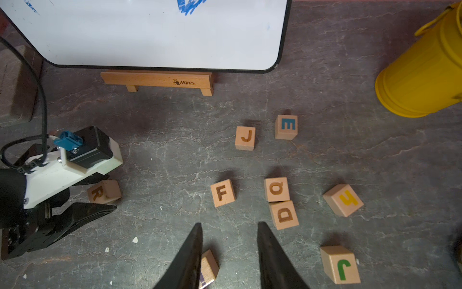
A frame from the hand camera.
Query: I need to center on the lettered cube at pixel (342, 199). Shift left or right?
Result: Right.
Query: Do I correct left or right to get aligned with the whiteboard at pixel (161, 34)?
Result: Left.
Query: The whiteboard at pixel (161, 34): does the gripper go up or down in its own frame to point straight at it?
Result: Up.
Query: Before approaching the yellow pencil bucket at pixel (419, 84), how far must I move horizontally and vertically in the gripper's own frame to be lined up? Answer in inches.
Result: Right: 9.7 inches / up: 2.2 inches.
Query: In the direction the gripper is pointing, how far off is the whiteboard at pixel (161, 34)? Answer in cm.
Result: 20.7 centimetres.
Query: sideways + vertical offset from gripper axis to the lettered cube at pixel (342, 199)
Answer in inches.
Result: Right: 5.9 inches / down: 2.8 inches.
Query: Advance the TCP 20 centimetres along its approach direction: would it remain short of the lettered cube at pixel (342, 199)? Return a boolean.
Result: False
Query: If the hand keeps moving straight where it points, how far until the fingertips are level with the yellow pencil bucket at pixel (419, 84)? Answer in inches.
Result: 6.2 inches.
